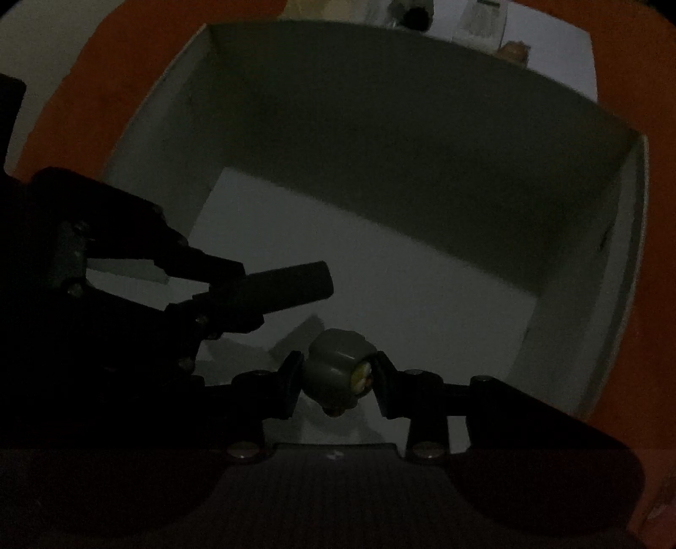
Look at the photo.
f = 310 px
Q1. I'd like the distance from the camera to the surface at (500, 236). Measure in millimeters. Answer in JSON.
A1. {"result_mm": 232}

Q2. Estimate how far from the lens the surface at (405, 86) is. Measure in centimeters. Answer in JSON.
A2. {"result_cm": 18.2}

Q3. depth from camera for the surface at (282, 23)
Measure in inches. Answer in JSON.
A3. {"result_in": 6.4}

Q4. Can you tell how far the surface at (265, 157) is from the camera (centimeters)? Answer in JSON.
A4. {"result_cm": 29.4}

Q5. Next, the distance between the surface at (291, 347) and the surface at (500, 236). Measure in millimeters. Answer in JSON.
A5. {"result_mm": 198}

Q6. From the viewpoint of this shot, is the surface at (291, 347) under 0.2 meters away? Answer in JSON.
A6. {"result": false}

